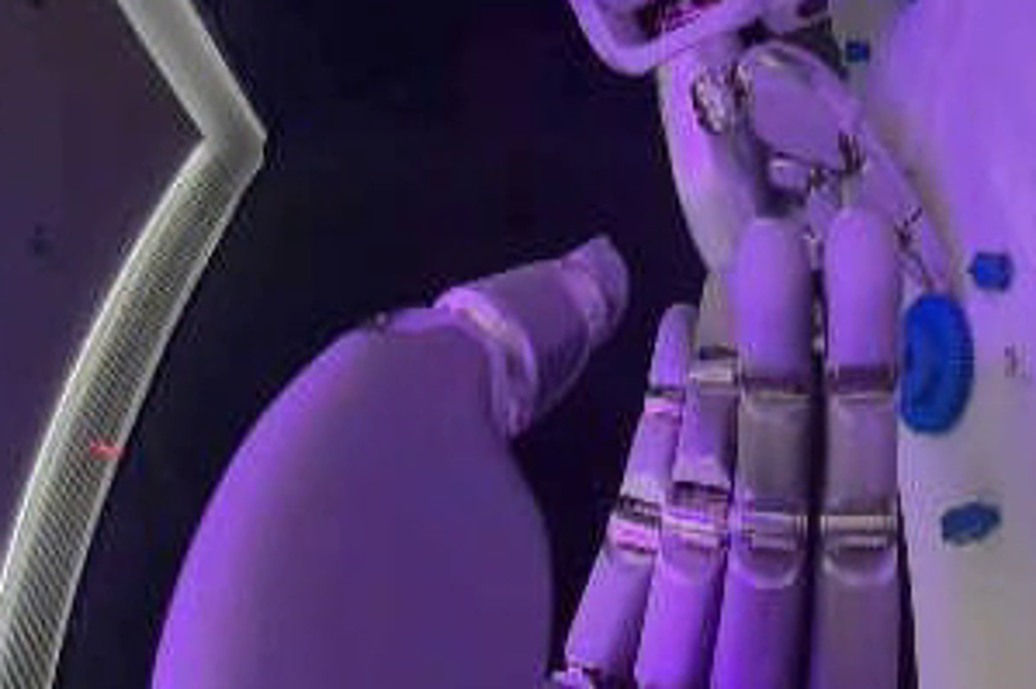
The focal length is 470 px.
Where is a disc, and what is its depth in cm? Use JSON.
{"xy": [937, 365], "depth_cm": 19.6}
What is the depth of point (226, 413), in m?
0.949
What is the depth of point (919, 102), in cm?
19.1
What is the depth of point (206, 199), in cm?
116.8
